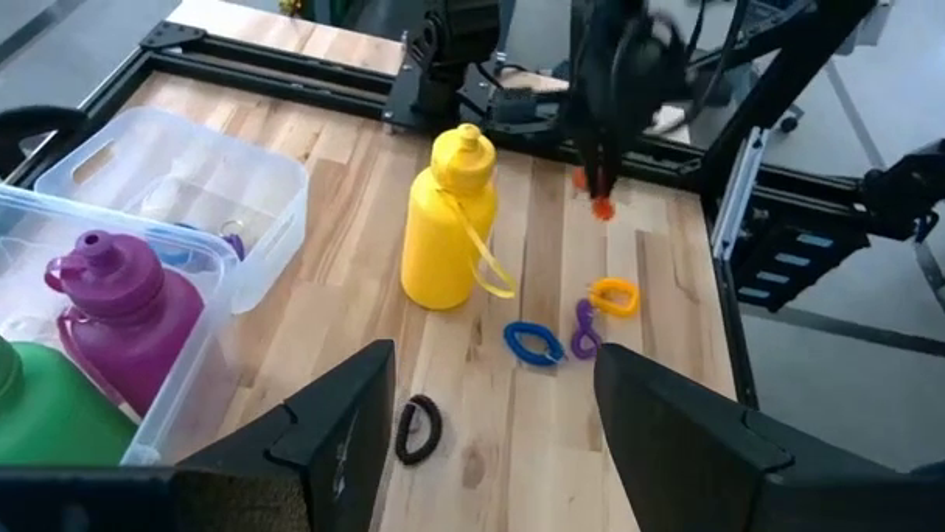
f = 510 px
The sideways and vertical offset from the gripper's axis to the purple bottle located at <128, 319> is 19.3 centimeters left and 5.9 centimeters down.
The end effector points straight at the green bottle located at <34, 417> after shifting 22.8 centimeters left and 9.9 centimeters down.
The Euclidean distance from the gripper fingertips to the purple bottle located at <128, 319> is 25.8 centimeters.
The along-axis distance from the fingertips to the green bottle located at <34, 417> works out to 12.4 centimeters.
